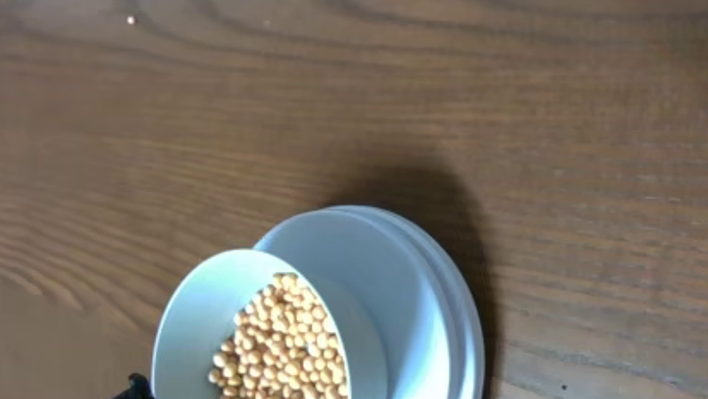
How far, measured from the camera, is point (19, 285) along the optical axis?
53.3 cm

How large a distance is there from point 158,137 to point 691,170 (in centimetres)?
36.0

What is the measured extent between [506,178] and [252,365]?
0.517 feet

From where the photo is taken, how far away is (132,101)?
0.459 metres

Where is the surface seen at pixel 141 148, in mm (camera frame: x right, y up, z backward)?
(-160, 39, -448)

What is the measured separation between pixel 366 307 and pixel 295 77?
16.7cm

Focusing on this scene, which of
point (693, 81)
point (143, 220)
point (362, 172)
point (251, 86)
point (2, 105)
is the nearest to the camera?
point (693, 81)

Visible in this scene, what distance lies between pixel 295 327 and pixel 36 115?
0.398 metres

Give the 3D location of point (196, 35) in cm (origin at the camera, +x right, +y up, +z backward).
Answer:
(-11.2, 11.9, -42.2)

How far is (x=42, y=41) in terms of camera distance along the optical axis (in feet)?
1.813

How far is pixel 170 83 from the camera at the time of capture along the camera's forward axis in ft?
1.425

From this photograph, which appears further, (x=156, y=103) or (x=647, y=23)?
(x=156, y=103)

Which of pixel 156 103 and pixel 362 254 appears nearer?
pixel 362 254

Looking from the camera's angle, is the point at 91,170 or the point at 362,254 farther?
the point at 91,170

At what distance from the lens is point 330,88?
1.122ft

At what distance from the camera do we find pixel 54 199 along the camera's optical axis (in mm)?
514

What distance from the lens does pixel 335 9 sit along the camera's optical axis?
34.6 cm

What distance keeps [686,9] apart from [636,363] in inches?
6.14

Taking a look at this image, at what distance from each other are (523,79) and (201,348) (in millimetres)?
211

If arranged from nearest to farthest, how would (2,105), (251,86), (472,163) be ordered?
(472,163)
(251,86)
(2,105)

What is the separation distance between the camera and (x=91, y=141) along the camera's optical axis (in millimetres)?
488

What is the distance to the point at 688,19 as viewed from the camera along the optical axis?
227 mm

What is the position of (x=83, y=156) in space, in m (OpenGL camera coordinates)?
(-0.223, 0.035, -0.494)
